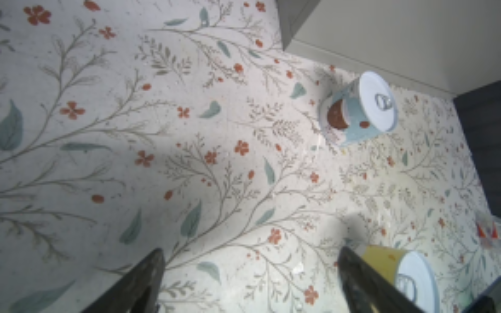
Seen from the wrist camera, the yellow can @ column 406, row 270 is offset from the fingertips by 15.7cm to the right.
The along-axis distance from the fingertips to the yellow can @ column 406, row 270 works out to 4.5cm.
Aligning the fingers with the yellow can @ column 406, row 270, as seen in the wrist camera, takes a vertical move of 8.6cm down.
